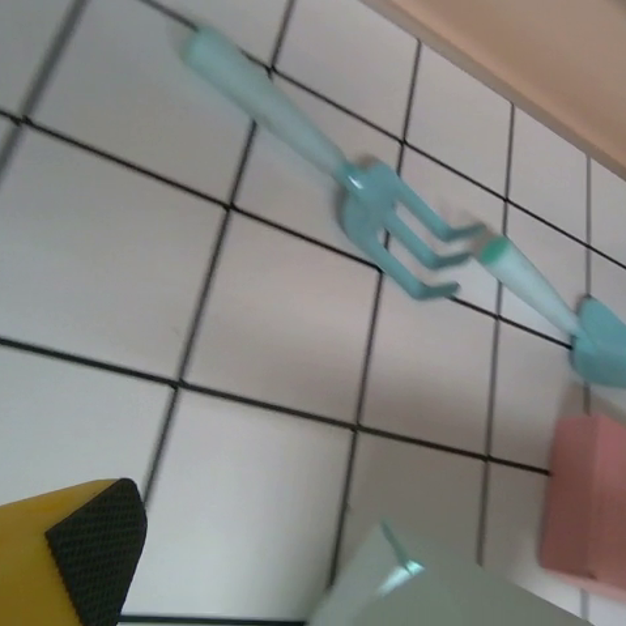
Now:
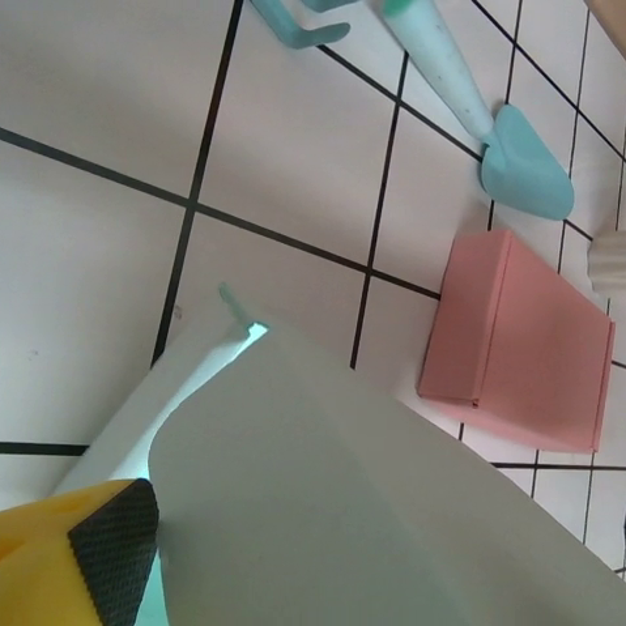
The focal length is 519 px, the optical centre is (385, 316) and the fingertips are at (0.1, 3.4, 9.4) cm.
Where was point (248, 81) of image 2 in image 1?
[390, 330]
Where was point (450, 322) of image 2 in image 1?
[561, 498]
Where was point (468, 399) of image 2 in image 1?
[586, 571]
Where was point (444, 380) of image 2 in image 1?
[562, 554]
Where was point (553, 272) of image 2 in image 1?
out of view
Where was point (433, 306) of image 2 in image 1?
[544, 482]
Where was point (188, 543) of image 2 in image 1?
out of view
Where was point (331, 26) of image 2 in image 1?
[445, 285]
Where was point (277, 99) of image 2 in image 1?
[410, 338]
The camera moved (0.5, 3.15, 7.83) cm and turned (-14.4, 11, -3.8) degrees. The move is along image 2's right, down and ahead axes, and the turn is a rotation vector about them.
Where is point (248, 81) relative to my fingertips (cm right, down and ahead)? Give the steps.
In image 1: (390, 330)
Lens distortion: small
With the camera's turn undone = (390, 330) rotated by (14.4, -11, 3.8) degrees = (291, 193)
Shift in y = 193 - 81 = 112 px
Pixels from centre = 193 - 316 = -123 px
Depth = (focal length · move down - pixels from centre · move ahead) / shift = (519 · 3.15 - (-123) · 7.83) / 112 = (1634.85 - (-963.09)) / 112 = 2597.94 / 112 = 23.2 cm
Right of the camera = (x - centre x) · depth / focal length = (248 - 385) · 23.2 / 519 = -6.1 cm
Down from the camera = (y - centre y) · depth / focal length = (81 - 316) · 23.2 / 519 = -10.5 cm
From the fingertips = (right, down, depth) - fingertips = (-6.1, -10.5, 23.2) - (0.1, 3.4, 9.4) = (-6.2, -13.9, 13.8) cm
Between the fingers? no
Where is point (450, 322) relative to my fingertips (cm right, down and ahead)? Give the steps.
In image 1: (561, 498)
Lens distortion: small
With the camera's turn undone = (561, 498) rotated by (14.4, -11, 3.8) degrees = (442, 363)
Shift in y = 363 - 322 = 41 px
Pixels from centre = 363 - 316 = 47 px
Depth = (focal length · move down - pixels from centre · move ahead) / shift = (519 · 3.15 - 47 · 7.83) / 41 = (1634.85 - 368.01) / 41 = 1266.84 / 41 = 30.9 cm
Right of the camera = (x - centre x) · depth / focal length = (450 - 385) · 30.9 / 519 = 3.9 cm
Down from the camera = (y - centre y) · depth / focal length = (322 - 316) · 30.9 / 519 = 0.4 cm
From the fingertips = (right, down, depth) - fingertips = (3.9, 0.4, 30.9) - (0.1, 3.4, 9.4) = (3.8, -3.0, 21.5) cm
Between the fingers? no
